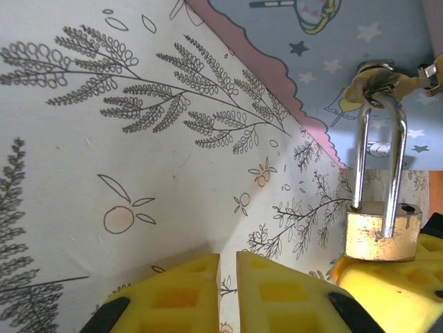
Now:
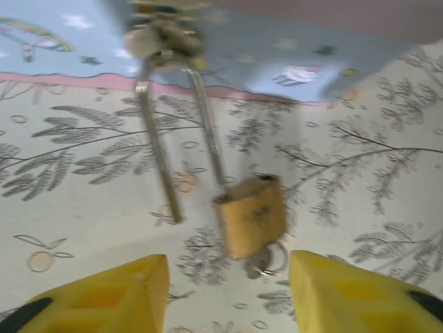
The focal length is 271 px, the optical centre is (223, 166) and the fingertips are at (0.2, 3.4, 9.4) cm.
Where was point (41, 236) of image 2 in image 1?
[129, 187]
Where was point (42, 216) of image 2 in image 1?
[137, 161]
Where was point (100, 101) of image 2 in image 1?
[226, 59]
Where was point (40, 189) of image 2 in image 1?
[145, 125]
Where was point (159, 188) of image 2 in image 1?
[246, 174]
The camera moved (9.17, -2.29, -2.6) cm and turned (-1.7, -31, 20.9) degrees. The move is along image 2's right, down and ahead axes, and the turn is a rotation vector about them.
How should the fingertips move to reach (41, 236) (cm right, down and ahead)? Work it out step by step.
In image 1: (129, 187)
Lens distortion: small
Corrected for the turn = (129, 187) rotated by (1.7, 31, -20.9) degrees = (289, 183)
Parallax in x = 289 - 41 = 248 px
Pixels from centre = 289 - 223 = 66 px
Depth = (focal length × move right - pixels from centre × move ahead) / parallax = (271 × 9.17 - 66 × (-2.6)) / 248 = (2485.07 - (-171.6)) / 248 = 2656.67 / 248 = 10.7 cm
Right of the camera = (x - centre x) × depth / focal length = (41 - 223) × 10.7 / 271 = -7.2 cm
Down from the camera = (y - centre y) × depth / focal length = (236 - 166) × 10.7 / 271 = 2.8 cm
From the fingertips = (right, down, depth) - fingertips = (-7.2, 2.8, 10.7) - (0.2, 3.4, 9.4) = (-7.4, -0.6, 1.3) cm
Between the fingers? no
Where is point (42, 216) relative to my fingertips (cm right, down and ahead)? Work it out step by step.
In image 1: (137, 161)
Lens distortion: small
Corrected for the turn = (137, 161) rotated by (1.7, 31, -20.9) degrees = (287, 157)
Parallax in x = 287 - 42 = 245 px
Pixels from centre = 287 - 223 = 64 px
Depth = (focal length × move right - pixels from centre × move ahead) / parallax = (271 × 9.17 - 64 × (-2.6)) / 245 = (2485.07 - (-166.4)) / 245 = 2651.47 / 245 = 10.8 cm
Right of the camera = (x - centre x) × depth / focal length = (42 - 223) × 10.8 / 271 = -7.2 cm
Down from the camera = (y - centre y) × depth / focal length = (216 - 166) × 10.8 / 271 = 2.0 cm
From the fingertips = (right, down, depth) - fingertips = (-7.2, 2.0, 10.8) - (0.2, 3.4, 9.4) = (-7.4, -1.4, 1.4) cm
Between the fingers? no
